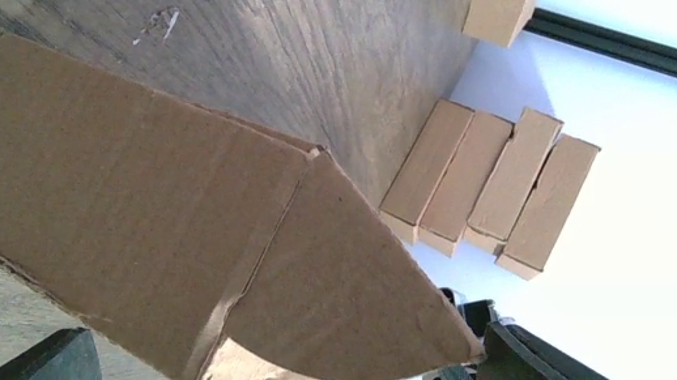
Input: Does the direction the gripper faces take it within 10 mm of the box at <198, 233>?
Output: no
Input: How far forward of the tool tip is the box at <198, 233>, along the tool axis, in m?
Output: Something like 0.018 m.
